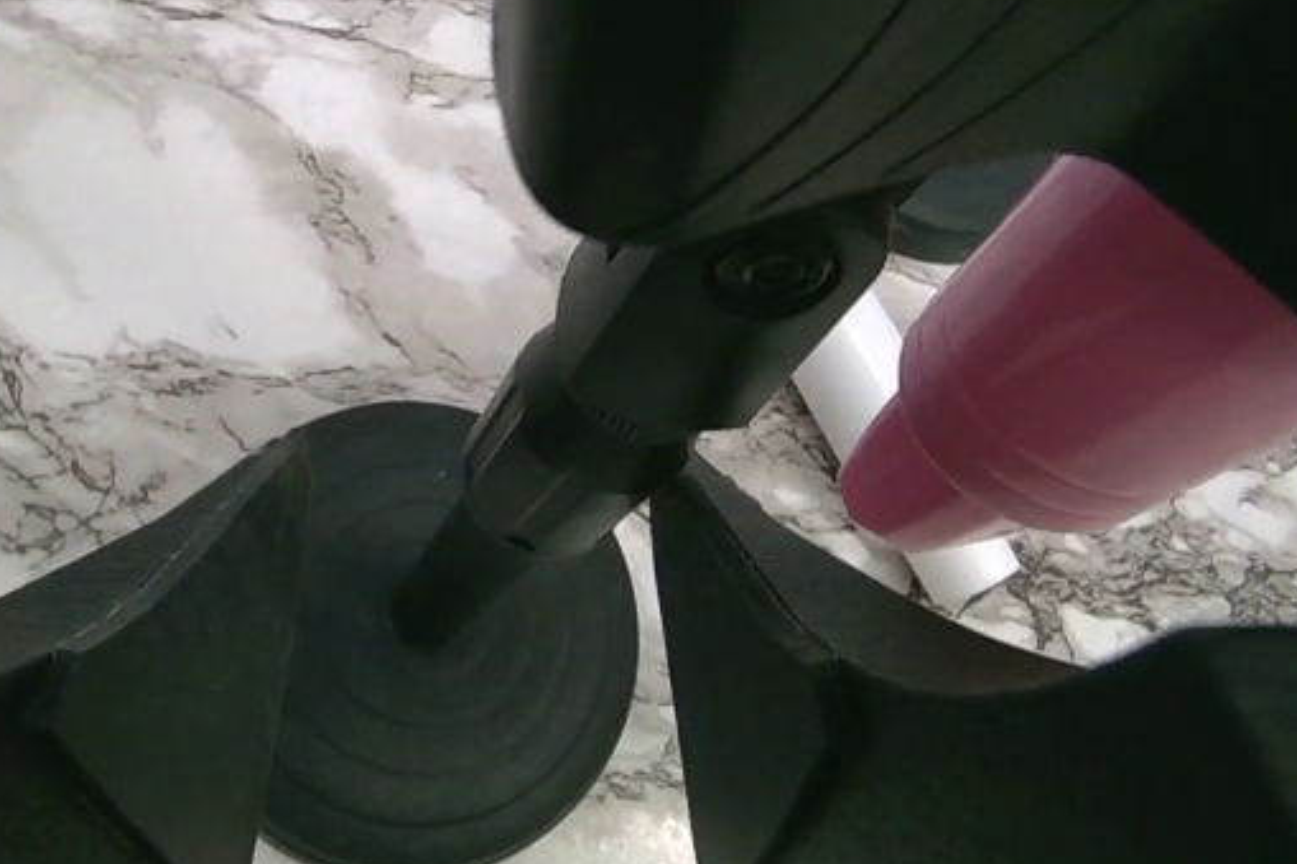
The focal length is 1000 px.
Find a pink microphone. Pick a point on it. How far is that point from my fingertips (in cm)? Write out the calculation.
Where the fingertips would meet: at (477, 465), depth ≈ 14.9 cm
Pink microphone: at (1102, 363), depth ≈ 8.6 cm
Ahead = object depth − fingertip depth = 8.6 − 14.9 = -6.3 cm
Right of the fingertips ≈ 5.7 cm
Down from the fingertips ≈ -1.7 cm
Distance = √(ahead² + right² + down²) = √((-6.3)² + 5.7² + (-1.7)²) = 8.7 cm
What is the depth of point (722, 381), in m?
0.095
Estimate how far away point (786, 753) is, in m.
0.075
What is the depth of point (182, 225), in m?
0.272
